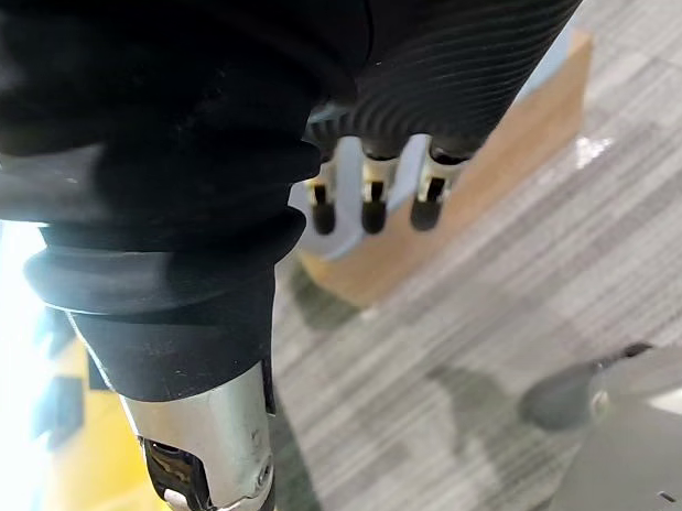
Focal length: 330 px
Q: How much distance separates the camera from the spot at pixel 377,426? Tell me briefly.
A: The depth is 575 mm.
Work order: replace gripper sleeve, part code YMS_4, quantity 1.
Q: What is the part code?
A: YMS_4
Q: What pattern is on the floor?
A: Grey streaks
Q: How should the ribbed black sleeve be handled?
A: Handle it gently and avoid snagging or tearing its folds.
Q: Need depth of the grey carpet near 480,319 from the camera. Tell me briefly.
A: I'd estimate 558 mm.
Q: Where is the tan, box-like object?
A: It is on the grey floor, behind the black and metal fingers.
